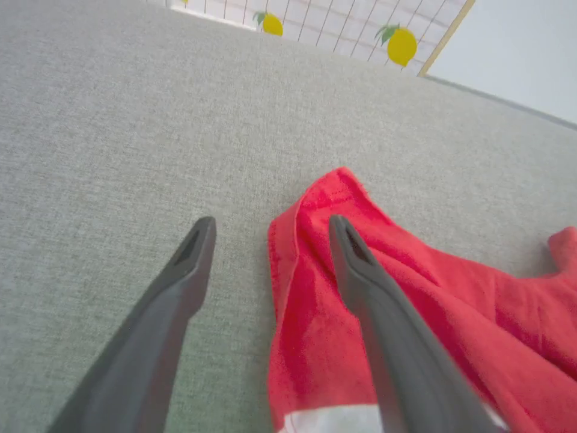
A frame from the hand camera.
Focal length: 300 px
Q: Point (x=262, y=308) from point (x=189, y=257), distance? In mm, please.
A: 58
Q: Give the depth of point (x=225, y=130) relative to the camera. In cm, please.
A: 18.3
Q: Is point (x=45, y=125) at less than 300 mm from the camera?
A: Yep
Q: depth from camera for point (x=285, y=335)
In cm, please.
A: 12.5
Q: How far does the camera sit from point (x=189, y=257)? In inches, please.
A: 3.5
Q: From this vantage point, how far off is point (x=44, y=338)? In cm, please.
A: 10.4
